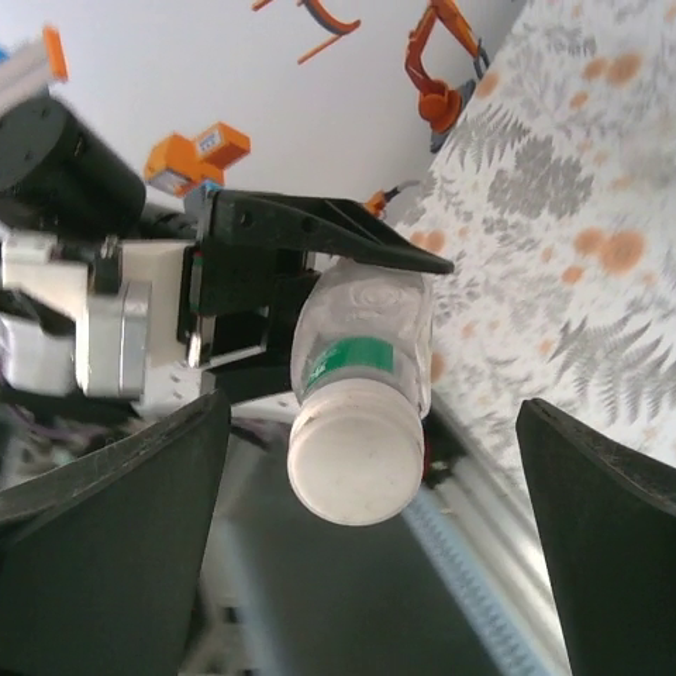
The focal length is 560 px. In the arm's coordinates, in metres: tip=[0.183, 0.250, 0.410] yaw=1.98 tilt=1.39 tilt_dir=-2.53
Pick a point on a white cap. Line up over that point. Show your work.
White cap: at (355, 462)
Spot straight below the gripper: (385, 410)
Gap right in the picture ≈ -0.013 m
Gap up in the picture ≈ -0.012 m
Picture right, in the arm's axes = (cos(yaw), sin(yaw)) = (cos(1.98), sin(1.98)) = (-0.398, 0.917)
Picture up, in the arm's axes = (-sin(yaw), cos(yaw)) = (-0.917, -0.398)
Move = gap right × picture right + gap up × picture up = -0.013 × (-0.398, 0.917) + (-0.012) × (-0.917, -0.398) = (0.016, -0.007) m
New position = tip + move = (0.183, 0.250) + (0.016, -0.007) = (0.199, 0.243) m
Distance to move = √(0.016² + (-0.007)²) = 0.017 m
Lined up already (within 0.02 m)? 0.017 < 0.02, so yes
